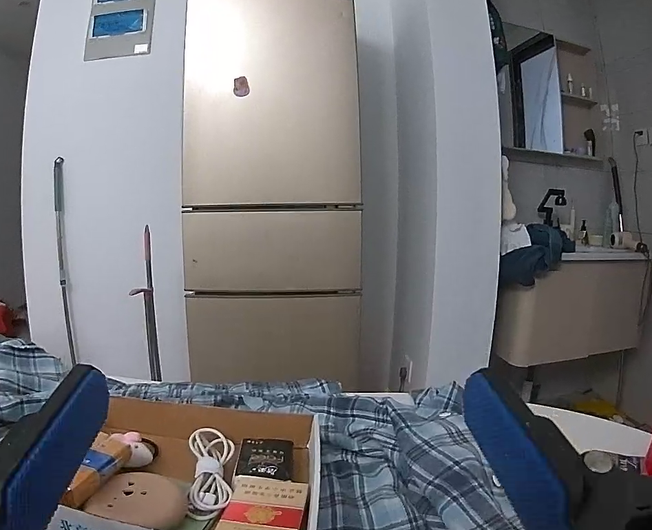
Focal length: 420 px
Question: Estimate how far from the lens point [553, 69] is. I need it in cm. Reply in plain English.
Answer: The camera sees point [553, 69] at a depth of 171.4 cm.

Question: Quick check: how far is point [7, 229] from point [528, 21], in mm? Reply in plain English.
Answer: Point [7, 229] and point [528, 21] are 3994 mm apart.

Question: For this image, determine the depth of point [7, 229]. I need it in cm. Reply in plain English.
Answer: Point [7, 229] appears at a camera distance of 283.5 cm.

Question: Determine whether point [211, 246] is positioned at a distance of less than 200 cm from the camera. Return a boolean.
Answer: true

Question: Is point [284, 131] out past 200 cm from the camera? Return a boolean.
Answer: false

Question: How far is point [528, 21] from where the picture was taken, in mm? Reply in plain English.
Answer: Measured from the camera, point [528, 21] is 1666 mm away.

